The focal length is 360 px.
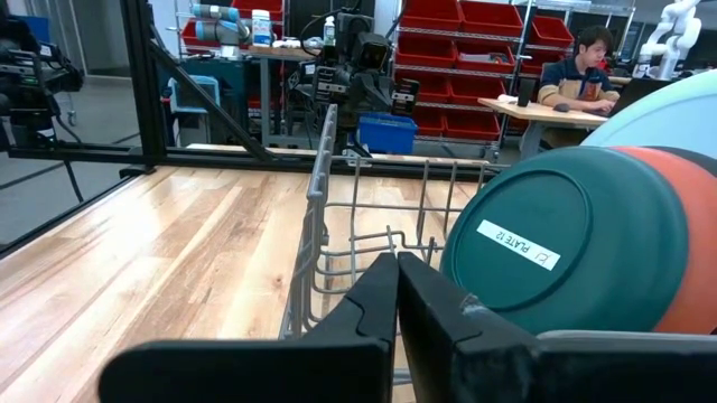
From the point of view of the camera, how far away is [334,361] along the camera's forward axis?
3.5 centimetres

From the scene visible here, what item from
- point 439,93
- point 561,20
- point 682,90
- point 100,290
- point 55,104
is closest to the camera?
point 682,90

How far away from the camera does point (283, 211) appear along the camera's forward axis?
577 millimetres

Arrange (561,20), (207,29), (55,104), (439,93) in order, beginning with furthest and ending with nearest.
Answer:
(561,20)
(439,93)
(207,29)
(55,104)

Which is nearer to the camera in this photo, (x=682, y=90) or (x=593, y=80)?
(x=682, y=90)

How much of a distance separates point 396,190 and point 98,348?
507 mm

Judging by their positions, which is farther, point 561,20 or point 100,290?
point 561,20

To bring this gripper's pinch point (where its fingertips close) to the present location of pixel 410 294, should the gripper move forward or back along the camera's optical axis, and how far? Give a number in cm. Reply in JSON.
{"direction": "back", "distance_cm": 2.3}

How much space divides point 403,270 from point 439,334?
2.7cm

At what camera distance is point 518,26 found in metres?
3.293

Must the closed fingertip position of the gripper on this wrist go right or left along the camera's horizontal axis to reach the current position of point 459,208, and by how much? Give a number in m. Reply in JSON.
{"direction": "right", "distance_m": 0.159}

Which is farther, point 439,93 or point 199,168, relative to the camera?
point 439,93

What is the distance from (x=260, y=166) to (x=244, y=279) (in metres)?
0.382

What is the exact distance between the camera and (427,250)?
0.485 metres

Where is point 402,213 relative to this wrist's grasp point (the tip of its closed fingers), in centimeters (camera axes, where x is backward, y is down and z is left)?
(-49.1, -0.2, -5.9)

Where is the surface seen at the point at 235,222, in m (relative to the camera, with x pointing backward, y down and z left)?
(-0.528, 0.027, 0.181)

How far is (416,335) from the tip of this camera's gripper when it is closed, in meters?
0.030

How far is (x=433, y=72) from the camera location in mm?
3415

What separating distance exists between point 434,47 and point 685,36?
182.8cm

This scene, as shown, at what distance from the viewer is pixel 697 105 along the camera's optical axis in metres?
0.285

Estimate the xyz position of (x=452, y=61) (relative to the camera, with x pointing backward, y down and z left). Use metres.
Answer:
(-3.352, -1.320, -0.849)

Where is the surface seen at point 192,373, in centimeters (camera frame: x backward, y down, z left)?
(-3.5, 1.7, 1.7)

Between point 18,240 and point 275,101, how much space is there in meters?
2.403

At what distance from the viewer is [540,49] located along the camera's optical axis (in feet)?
12.232

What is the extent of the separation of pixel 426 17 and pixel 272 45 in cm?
163.5

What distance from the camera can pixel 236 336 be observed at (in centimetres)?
32.5

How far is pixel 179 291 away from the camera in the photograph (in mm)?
376
